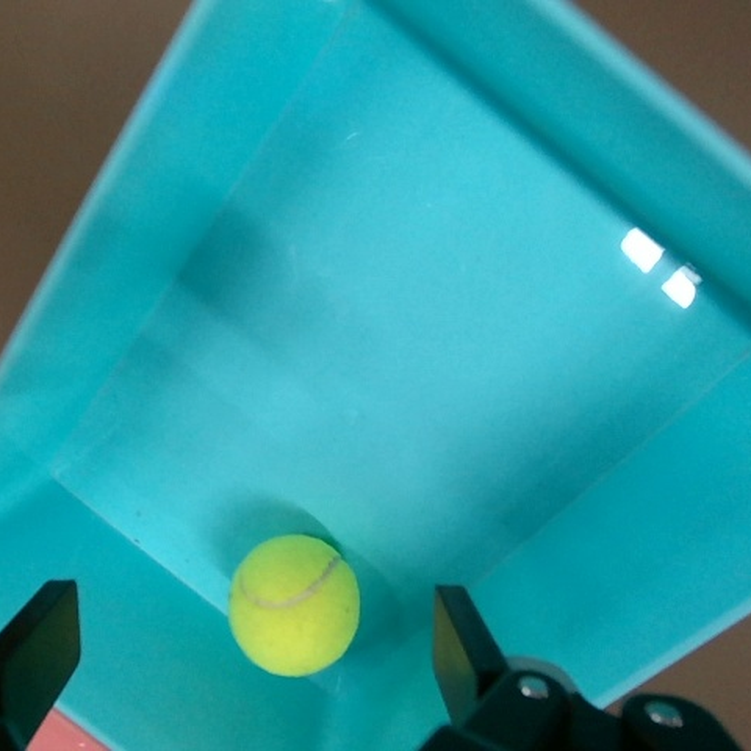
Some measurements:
fingertip-to-tennis ball distance	0.120 meters.
Image-frame vertical shift to point the jaws at the blue bin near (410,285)	Up.
the blue bin left-right offset from the fingertips	Right 0.061 meters.
